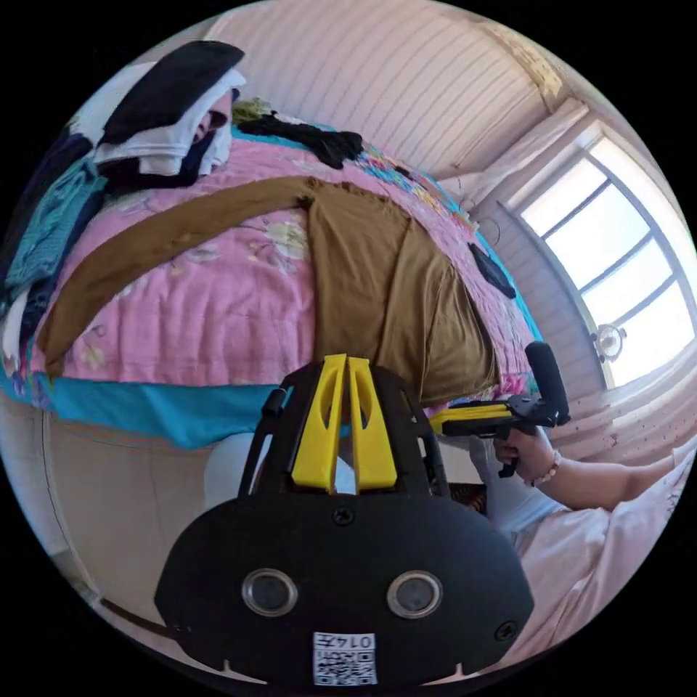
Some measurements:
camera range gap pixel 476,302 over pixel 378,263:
0.176 m.
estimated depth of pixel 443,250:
0.621 m.
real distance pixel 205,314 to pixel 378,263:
0.320 m.
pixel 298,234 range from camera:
0.305 m.
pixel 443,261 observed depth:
0.533 m.
